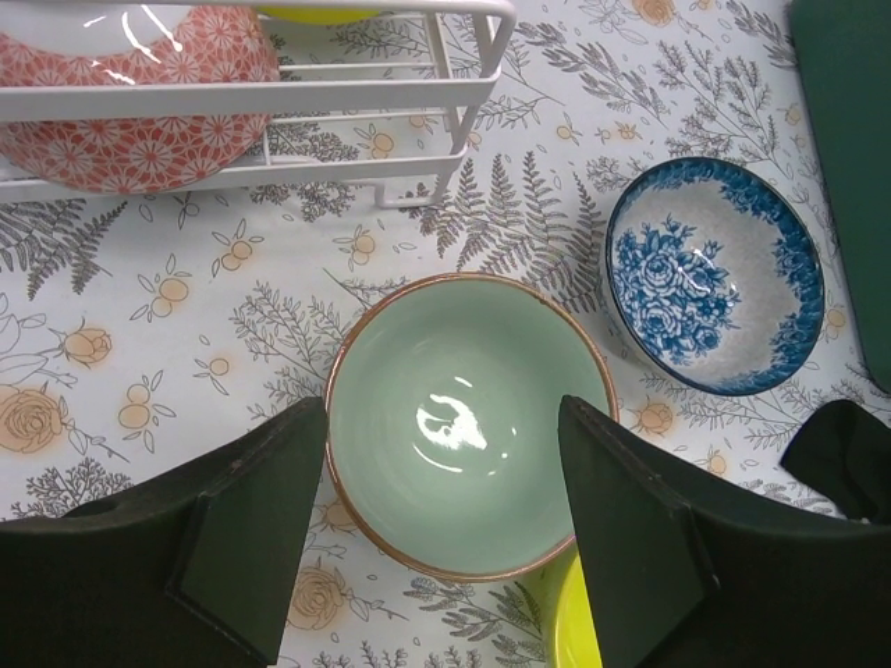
required lateral move for the blue-white bowl at (716, 274)	right
nearest fingertip candidate the yellow-green bowl at (332, 20) vs the rack at (428, 89)	the rack
remaining stroke from the jaw tips to the pale mint bowl at (453, 375)	71 millimeters
lens-to-blue-white bowl at (716, 274) distance	305 millimeters
